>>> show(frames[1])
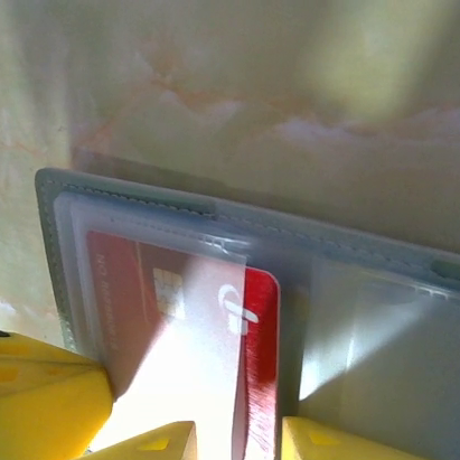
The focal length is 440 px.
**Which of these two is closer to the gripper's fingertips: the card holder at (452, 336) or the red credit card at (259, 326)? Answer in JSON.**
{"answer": "red credit card"}

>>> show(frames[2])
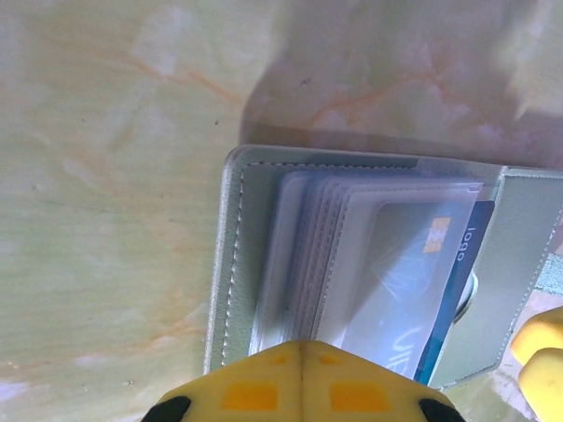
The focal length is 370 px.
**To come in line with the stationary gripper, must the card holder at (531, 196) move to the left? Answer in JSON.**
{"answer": true}

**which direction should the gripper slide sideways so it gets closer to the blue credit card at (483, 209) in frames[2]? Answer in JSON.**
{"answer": "right"}

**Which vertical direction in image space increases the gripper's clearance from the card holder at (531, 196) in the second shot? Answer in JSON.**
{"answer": "down"}

